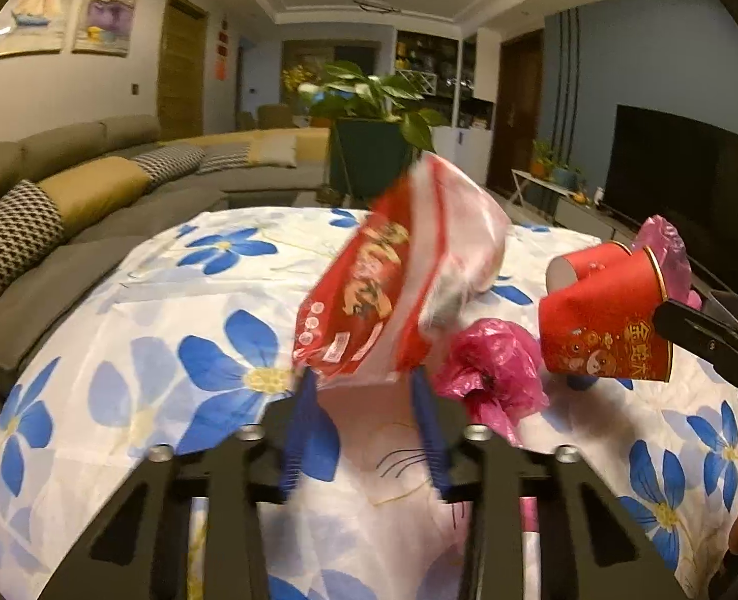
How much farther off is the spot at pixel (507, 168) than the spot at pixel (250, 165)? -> 70.6 in
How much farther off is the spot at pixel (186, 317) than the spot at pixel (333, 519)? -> 2.8 in
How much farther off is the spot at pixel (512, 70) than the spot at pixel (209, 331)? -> 108.0 in
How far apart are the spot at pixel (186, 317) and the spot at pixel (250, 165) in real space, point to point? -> 71.3 in
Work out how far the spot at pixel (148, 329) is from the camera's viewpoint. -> 6.1 in
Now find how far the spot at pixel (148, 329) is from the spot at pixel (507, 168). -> 164.6 in
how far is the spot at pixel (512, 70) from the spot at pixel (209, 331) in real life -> 178.4 in
